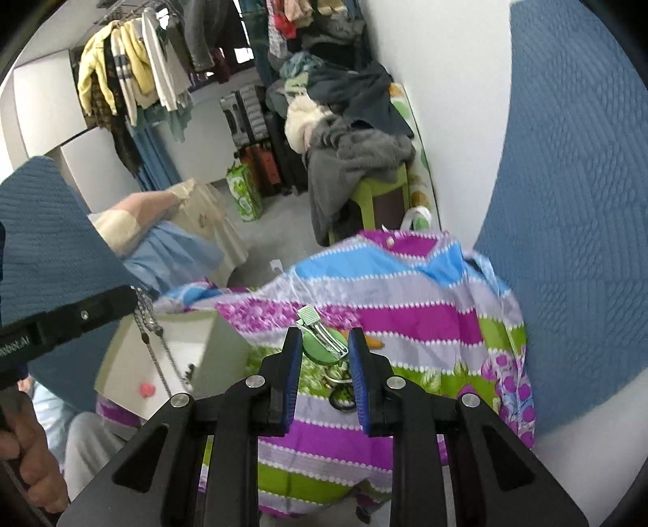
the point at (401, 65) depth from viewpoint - 28.1 inches
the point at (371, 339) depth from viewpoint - 13.8 inches
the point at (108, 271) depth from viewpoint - 15.7 inches
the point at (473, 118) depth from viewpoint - 15.2 inches
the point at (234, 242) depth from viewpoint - 40.4 inches
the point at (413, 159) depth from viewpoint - 31.1 inches
